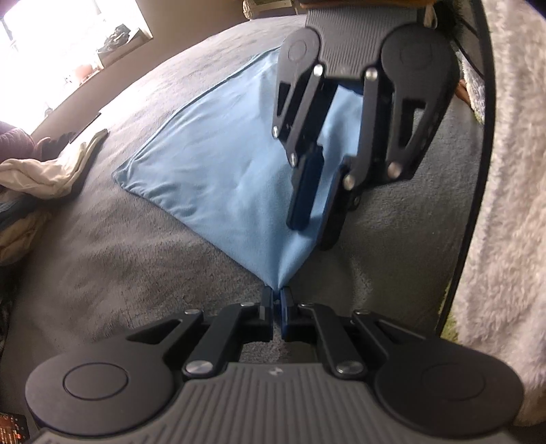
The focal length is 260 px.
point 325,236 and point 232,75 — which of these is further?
point 232,75

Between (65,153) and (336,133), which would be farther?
(65,153)

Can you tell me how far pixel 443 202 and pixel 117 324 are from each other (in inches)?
10.72

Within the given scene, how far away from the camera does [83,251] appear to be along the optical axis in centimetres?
23.4

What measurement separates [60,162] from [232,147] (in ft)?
1.545

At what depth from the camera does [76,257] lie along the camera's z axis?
0.771 ft

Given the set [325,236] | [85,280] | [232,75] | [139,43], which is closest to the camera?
[325,236]

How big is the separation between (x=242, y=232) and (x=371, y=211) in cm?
9.4

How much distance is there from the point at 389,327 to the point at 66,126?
1801mm

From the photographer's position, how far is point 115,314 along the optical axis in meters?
0.175

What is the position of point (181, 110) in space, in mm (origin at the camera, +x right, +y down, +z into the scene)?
(-140, -183, 335)

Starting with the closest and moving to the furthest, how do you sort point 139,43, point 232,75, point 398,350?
point 398,350 → point 232,75 → point 139,43

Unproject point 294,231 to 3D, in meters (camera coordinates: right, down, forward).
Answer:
(0.014, 0.000, 0.173)

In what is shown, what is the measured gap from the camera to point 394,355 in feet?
0.198

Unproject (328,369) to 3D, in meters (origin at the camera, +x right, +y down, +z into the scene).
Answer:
(0.015, 0.037, 0.060)

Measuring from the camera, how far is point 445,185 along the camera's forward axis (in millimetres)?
165

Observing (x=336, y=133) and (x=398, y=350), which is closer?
(x=398, y=350)

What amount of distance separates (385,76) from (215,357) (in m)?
0.138

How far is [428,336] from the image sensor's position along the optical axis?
6.8 centimetres

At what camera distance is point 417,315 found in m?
0.123

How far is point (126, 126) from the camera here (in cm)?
42.4

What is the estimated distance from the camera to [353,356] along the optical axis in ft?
0.207

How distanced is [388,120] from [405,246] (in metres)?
0.081
